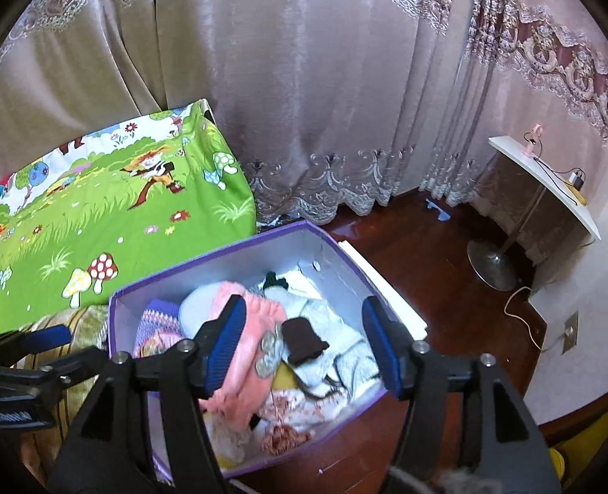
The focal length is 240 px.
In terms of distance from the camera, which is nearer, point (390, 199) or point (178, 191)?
point (178, 191)

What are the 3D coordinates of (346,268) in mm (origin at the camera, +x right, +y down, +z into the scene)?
(57, 28, 320)

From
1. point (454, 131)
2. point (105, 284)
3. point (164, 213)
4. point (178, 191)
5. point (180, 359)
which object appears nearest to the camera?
point (180, 359)

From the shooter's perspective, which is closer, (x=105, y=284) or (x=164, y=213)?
(x=105, y=284)

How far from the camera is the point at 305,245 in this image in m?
0.38

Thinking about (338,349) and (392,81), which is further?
(392,81)

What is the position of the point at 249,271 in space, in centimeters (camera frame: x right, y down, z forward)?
(-8.1, 3.8, 35.6)

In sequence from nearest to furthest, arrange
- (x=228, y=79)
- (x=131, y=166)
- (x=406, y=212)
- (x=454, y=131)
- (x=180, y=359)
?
(x=180, y=359)
(x=131, y=166)
(x=228, y=79)
(x=454, y=131)
(x=406, y=212)

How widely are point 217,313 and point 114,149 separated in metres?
0.65

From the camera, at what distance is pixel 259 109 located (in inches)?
25.37

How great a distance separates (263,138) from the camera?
729 mm

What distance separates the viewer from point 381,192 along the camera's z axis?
48.12 inches

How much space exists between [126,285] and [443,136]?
1.61m

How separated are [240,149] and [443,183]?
1.32 meters

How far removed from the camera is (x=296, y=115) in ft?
2.36

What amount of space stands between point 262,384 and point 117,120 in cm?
82.0

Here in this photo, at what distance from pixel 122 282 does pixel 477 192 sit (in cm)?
185.7

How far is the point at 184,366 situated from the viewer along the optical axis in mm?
64

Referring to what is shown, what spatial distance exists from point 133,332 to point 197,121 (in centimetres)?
43.7

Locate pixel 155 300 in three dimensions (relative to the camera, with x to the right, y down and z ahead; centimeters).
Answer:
(-20.0, 7.5, 27.6)

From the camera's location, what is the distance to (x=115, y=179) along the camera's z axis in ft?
1.33

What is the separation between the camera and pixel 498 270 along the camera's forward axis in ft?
3.62

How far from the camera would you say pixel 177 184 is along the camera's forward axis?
0.41 m
